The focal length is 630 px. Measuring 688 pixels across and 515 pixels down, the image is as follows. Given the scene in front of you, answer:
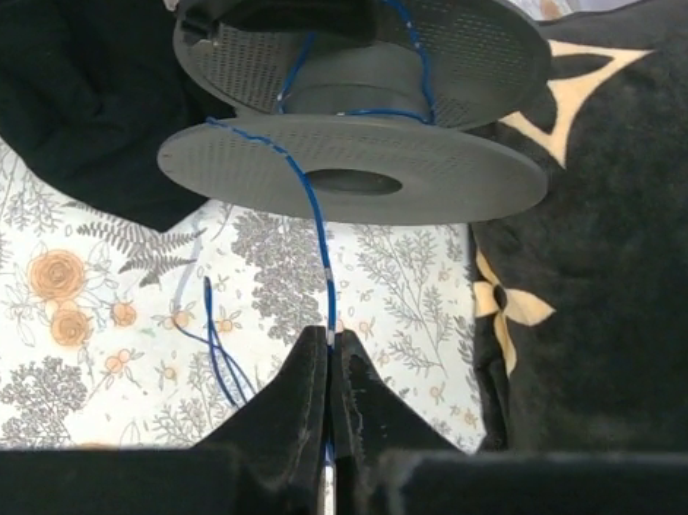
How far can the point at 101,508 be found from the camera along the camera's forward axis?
0.103ft

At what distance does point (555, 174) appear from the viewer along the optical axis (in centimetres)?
48.5

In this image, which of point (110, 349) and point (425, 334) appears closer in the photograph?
point (110, 349)

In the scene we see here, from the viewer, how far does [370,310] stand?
0.561 meters

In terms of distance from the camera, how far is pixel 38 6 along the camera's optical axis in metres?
0.460

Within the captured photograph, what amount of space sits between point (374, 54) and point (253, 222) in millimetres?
263

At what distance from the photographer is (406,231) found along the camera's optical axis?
0.589 m

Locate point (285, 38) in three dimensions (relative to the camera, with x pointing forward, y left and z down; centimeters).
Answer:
(31.5, 2.9, -10.9)

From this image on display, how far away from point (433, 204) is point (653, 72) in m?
0.235

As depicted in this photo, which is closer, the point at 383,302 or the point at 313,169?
the point at 313,169

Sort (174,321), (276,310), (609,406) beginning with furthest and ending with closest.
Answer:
(276,310), (174,321), (609,406)

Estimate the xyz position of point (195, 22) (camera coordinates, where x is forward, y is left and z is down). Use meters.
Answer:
(0.223, 0.053, -0.084)

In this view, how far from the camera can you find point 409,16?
0.280 m

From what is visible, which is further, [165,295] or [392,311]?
[392,311]

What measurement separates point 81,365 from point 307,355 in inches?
15.85

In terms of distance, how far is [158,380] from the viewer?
1.594 ft

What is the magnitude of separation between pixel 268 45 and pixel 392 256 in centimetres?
28.9

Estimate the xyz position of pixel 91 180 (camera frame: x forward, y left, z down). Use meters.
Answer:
(0.467, 0.189, -0.058)

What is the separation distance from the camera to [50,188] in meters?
0.485

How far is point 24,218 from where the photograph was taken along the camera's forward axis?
47.4 cm

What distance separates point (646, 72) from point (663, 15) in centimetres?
6.6

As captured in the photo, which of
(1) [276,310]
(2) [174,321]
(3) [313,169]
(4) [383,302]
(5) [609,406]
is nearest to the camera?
(3) [313,169]

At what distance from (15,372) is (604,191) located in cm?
44.9
